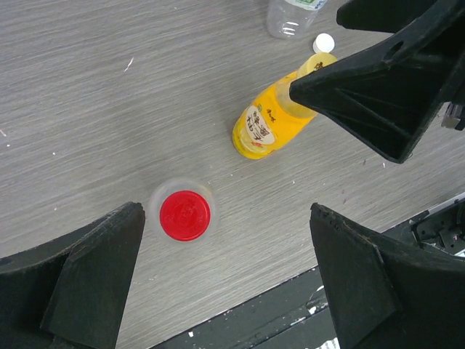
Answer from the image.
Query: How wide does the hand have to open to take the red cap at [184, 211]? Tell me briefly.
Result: That'd be about 3.0 cm.
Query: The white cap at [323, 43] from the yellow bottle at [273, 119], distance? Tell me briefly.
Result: About 25.5 cm apart.
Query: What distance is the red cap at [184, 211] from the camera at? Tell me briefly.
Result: The camera is 17.4 cm from the red cap at [184, 211].
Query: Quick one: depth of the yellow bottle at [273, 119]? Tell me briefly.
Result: Maybe 27.4 cm.
